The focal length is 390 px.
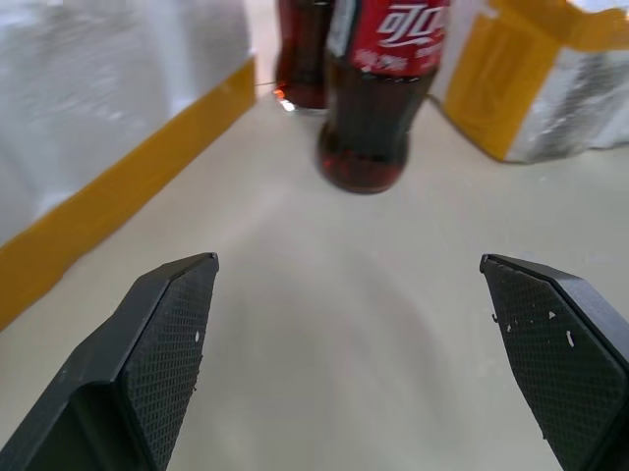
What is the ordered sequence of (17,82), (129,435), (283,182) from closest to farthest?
(129,435), (17,82), (283,182)

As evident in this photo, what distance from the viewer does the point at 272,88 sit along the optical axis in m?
0.288

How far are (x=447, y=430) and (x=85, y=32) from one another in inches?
8.44

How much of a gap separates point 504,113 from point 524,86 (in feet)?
0.069

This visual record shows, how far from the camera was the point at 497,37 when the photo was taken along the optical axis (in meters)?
0.221

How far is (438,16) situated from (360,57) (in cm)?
3.6

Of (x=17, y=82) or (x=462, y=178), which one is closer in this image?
(x=17, y=82)

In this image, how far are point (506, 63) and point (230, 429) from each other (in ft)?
0.779

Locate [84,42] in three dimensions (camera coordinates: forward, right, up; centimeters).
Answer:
(15.7, -9.5, 8.1)

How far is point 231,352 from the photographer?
0.159 metres

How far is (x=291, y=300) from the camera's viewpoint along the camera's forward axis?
0.579 ft

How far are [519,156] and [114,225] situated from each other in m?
0.247

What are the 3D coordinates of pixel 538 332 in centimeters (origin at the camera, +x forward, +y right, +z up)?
(7.8, 4.6, -1.9)

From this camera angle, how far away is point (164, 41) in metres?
0.191

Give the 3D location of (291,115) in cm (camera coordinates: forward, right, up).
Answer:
(26.9, -1.6, 8.6)

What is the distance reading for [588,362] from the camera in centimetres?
6.4

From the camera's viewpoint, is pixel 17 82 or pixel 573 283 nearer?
pixel 573 283

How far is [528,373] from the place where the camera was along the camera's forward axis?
0.081 m

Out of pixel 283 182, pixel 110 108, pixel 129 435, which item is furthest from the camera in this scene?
pixel 283 182

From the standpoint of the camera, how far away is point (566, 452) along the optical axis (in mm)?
68

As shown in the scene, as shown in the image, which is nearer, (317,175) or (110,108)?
(110,108)

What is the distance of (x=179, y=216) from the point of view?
0.207 metres
